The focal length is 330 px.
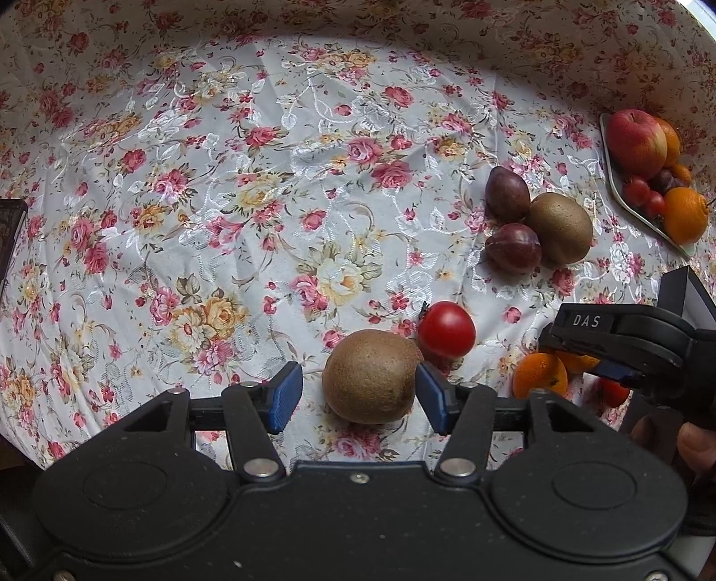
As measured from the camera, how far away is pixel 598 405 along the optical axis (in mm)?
212

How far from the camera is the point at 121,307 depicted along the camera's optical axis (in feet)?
0.62

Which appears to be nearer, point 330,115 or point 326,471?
point 326,471

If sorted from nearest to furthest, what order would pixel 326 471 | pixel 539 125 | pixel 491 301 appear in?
1. pixel 326 471
2. pixel 491 301
3. pixel 539 125

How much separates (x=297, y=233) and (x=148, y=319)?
4.62 inches

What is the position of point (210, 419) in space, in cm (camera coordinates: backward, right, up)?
(-9.0, -4.7, -4.0)

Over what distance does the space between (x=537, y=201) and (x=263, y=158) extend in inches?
7.95

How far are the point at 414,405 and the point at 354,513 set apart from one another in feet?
0.52

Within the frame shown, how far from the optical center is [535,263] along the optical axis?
8.22 inches

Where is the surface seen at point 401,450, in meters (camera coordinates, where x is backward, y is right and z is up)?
(-0.192, 0.025, -0.100)

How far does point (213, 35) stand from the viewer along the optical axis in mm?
244

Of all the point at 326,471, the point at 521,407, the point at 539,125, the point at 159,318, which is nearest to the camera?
the point at 326,471

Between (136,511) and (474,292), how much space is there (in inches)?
8.60

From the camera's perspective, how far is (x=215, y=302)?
0.650 ft

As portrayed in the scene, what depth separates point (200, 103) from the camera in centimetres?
23.1

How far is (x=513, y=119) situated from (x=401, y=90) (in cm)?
11.1

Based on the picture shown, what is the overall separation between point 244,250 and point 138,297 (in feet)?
0.27

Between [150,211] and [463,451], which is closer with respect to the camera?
[463,451]

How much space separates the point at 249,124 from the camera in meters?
0.23

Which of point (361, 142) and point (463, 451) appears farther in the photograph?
point (361, 142)

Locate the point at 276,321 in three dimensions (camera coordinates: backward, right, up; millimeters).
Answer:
(-198, -52, -18)

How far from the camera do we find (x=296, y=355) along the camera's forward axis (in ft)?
0.64

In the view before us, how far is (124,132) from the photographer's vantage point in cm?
21.9
